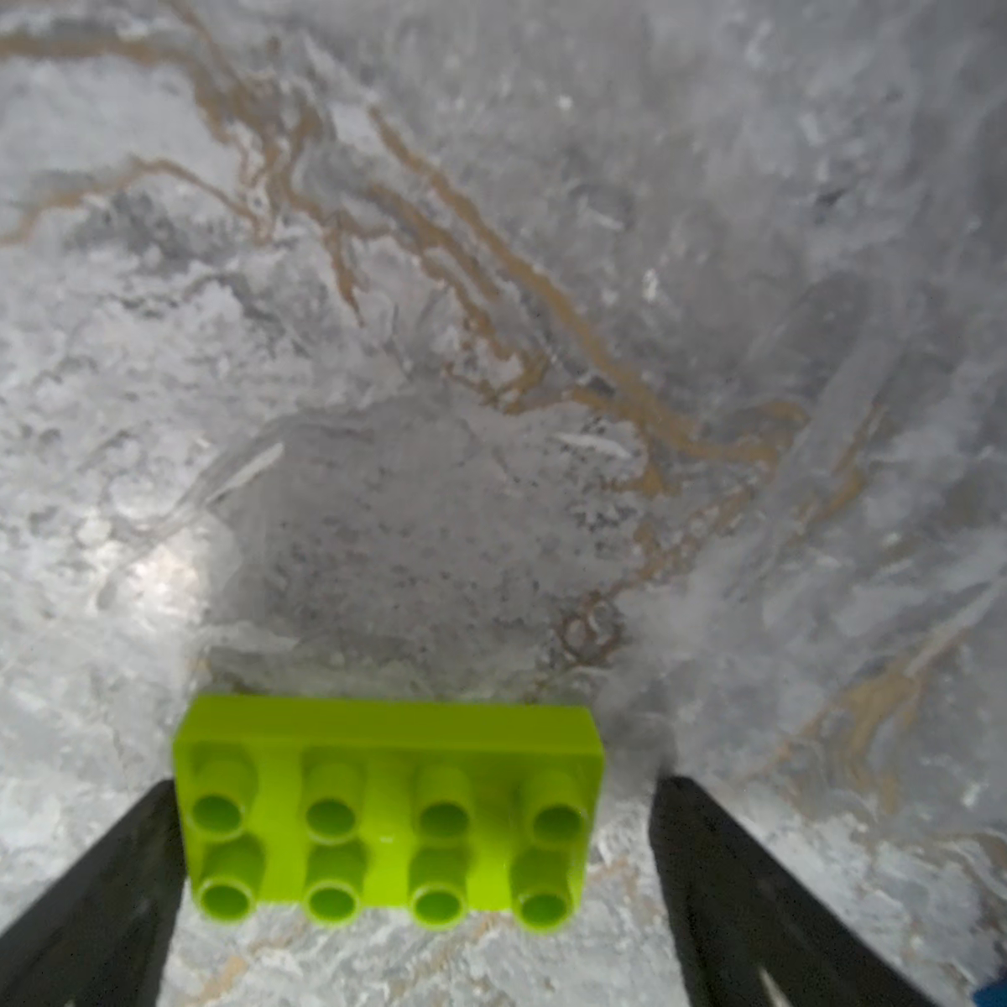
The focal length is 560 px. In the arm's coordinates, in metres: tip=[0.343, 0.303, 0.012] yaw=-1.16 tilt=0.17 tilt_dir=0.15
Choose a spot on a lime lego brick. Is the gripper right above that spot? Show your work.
Lime lego brick: pixel (388, 811)
Spot straight below the gripper: (432, 815)
Error right in the image ≈ -0.007 m
Error up in the image ≈ 0.009 m
Image right, in the arm's axes = (cos(yaw), sin(yaw)) = (cos(-1.16), sin(-1.16)) = (0.399, -0.917)
Image up, in the arm's axes = (-sin(yaw), cos(yaw)) = (0.917, 0.399)
Move = error right × image right + error up × image up = -0.007 × (0.399, -0.917) + 0.009 × (0.917, 0.399) = (0.005, 0.010) m
Target = tip + move = (0.343, 0.303) + (0.005, 0.010) = (0.348, 0.313) m
Length of the move = √(0.005² + 0.010²) = 0.011 m
Lined up (within 0.02 m)? 0.011 < 0.02, so yes
